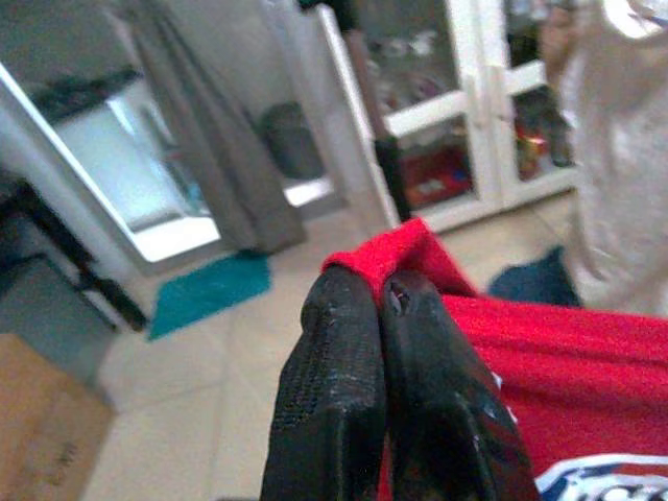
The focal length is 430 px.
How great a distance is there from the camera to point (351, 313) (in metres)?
0.07

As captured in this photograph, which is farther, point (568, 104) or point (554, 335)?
point (568, 104)

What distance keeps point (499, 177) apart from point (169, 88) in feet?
3.30

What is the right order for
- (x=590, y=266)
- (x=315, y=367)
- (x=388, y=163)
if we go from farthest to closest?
(x=590, y=266) > (x=388, y=163) > (x=315, y=367)

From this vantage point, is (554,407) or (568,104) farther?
(568,104)

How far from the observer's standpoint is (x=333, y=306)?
0.234 feet

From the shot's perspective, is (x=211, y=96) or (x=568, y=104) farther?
(x=211, y=96)

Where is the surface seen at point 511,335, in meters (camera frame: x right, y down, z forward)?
(0.042, 0.021, 0.103)

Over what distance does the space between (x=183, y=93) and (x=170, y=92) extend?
0.03 meters

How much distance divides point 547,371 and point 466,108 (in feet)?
3.81

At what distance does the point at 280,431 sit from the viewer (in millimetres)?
60

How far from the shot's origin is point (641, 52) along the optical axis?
0.48 m

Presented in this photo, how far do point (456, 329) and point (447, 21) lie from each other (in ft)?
3.81

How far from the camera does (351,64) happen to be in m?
0.43

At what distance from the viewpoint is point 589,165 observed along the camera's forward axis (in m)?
0.64

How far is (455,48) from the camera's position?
1.05 meters

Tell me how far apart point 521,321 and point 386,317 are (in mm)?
50

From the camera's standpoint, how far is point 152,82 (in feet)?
3.96

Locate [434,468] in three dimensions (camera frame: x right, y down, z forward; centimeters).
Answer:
(1.3, 3.0, 5.8)

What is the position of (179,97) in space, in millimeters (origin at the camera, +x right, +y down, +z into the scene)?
(-460, -441, 1217)

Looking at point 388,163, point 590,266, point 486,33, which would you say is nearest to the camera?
point 388,163

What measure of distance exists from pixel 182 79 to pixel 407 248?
1.30 meters

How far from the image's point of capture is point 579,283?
74.4 cm
